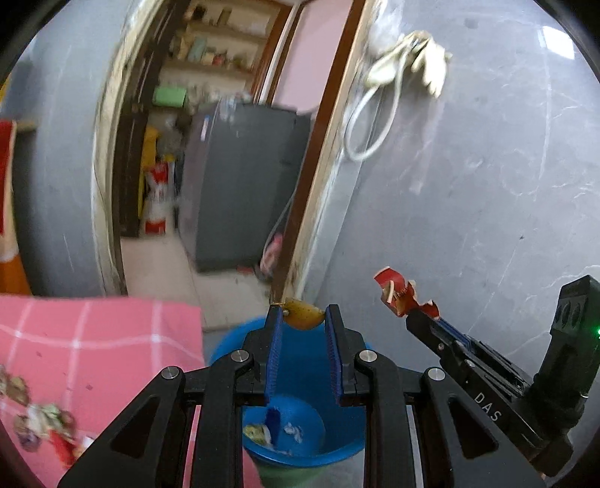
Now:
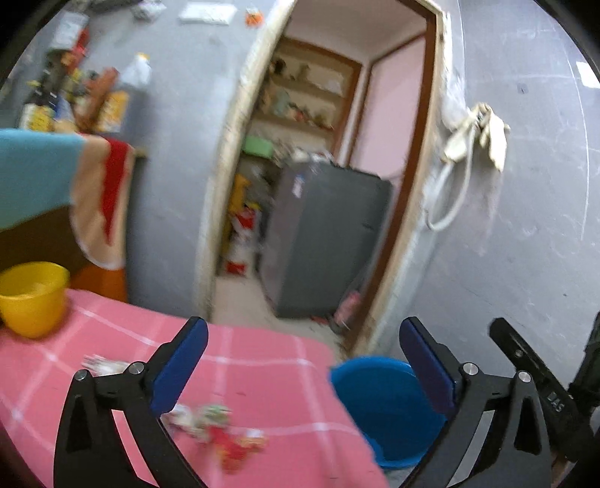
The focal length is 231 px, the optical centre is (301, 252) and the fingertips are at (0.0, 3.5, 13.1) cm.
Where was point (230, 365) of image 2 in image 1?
[82, 350]
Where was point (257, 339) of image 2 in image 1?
[114, 315]
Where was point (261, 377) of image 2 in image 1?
[109, 366]
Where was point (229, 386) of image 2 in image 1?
[79, 377]
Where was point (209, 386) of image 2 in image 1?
[62, 379]
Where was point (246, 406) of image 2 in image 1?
[92, 403]
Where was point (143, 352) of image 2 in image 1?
[14, 348]
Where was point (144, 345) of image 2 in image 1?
[16, 340]
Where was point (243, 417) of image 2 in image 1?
[87, 417]
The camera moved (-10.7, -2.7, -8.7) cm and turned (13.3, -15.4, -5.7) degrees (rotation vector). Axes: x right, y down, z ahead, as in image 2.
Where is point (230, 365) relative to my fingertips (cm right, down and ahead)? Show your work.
In image 1: (82, 350)
Lens distortion: too large to triangulate
Estimated depth: about 25.8 cm
Right of the camera: about -9.1 cm
Down from the camera: about 14.3 cm
Offset = (right, down, depth) - fingertips = (-9.1, 14.3, 25.8) - (0.0, 3.5, 13.1) = (-9.1, 10.8, 12.7) cm
Is that point where the fingertips would close? no
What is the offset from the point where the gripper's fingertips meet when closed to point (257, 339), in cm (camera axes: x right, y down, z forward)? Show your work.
In image 1: (114, 315)
Lens distortion: too large to triangulate
Estimated depth: about 32.2 cm
Right of the camera: about -6.6 cm
Down from the camera: about 12.8 cm
Offset = (right, down, depth) - fingertips = (-6.6, 12.8, 32.2) - (0.0, 3.5, 13.1) = (-6.6, 9.3, 19.1) cm
Is that point where the fingertips would close? no
